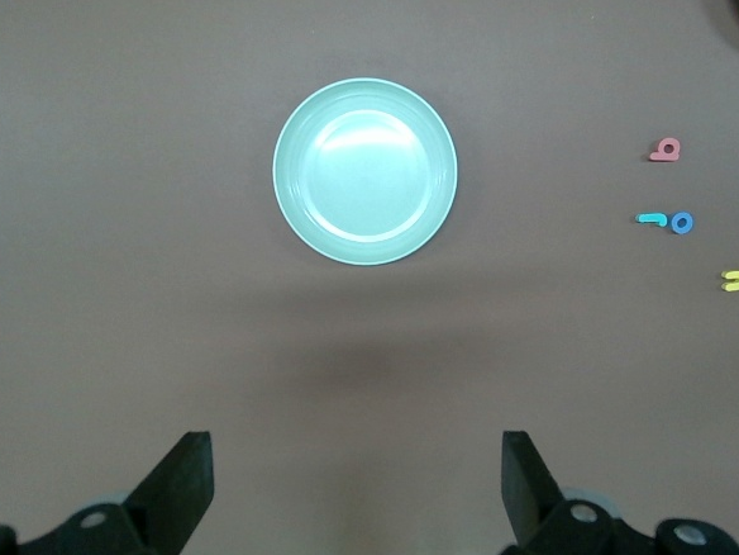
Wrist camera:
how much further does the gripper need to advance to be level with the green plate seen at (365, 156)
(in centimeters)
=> around 38.9 cm
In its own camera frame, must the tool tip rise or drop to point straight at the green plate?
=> up
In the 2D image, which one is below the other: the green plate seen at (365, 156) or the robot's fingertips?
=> the robot's fingertips
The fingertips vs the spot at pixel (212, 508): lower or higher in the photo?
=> higher
